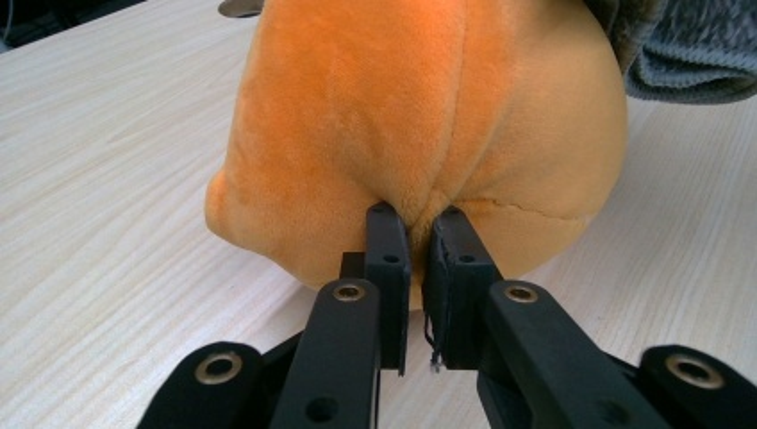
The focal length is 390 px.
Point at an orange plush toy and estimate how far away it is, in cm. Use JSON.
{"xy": [420, 126], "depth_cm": 10.0}
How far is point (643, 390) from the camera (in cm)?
5.7
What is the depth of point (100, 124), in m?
0.246
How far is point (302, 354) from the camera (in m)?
0.057
